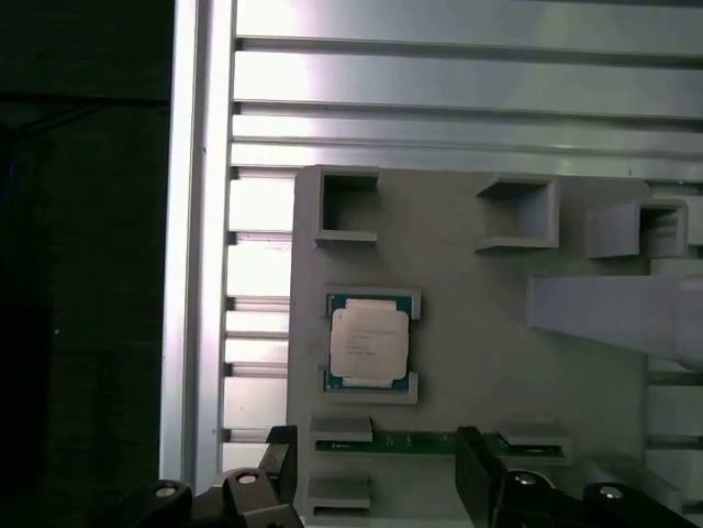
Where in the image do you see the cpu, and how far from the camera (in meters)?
(371, 342), 0.243 meters

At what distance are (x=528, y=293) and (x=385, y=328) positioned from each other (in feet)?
0.298

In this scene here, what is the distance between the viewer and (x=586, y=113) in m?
0.270

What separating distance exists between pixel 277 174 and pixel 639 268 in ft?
0.753

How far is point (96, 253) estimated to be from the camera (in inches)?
43.11

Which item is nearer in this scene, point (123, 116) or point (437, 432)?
point (437, 432)

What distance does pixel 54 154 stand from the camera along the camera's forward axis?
1.098 m

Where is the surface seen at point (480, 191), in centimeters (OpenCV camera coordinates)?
(7.6, -4.4, 25.2)

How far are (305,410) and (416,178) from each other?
0.153 meters

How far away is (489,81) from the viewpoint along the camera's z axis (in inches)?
10.61

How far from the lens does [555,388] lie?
0.856 ft

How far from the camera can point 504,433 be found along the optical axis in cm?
24.6

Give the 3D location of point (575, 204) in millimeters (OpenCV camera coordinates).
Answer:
(137, -39, 264)

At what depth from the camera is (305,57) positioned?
0.268 metres

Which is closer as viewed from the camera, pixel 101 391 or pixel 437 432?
pixel 437 432

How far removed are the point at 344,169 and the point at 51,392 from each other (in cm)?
119.4

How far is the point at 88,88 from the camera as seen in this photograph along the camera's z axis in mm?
1104

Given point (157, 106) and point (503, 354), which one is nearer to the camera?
point (503, 354)
